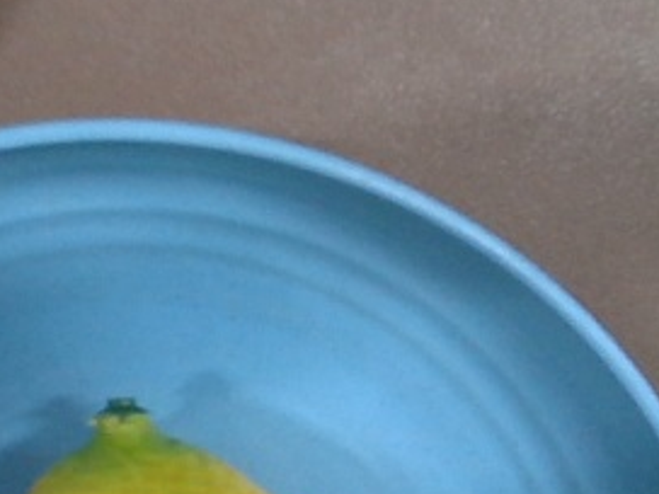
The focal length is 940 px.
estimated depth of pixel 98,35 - 15.2 centimetres
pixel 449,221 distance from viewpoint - 15.1 centimetres
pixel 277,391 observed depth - 15.0 centimetres
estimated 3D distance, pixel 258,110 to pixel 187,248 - 2.6 centimetres
